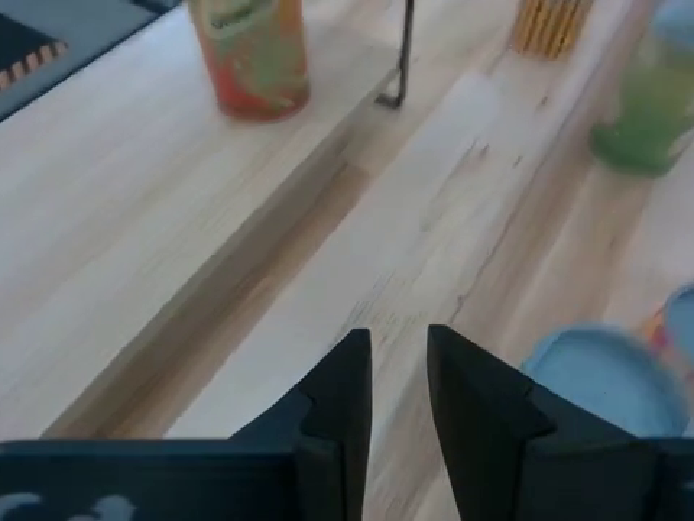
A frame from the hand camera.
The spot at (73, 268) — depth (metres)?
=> Looks like 0.258 m.
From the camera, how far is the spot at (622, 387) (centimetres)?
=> About 18.5 cm.
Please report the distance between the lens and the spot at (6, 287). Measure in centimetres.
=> Depth: 25.1 cm.
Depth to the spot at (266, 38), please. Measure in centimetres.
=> Roughly 27.5 cm.
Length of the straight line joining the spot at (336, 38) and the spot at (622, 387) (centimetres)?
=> About 31.7 cm, straight-line.
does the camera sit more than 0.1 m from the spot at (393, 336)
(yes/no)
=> Yes
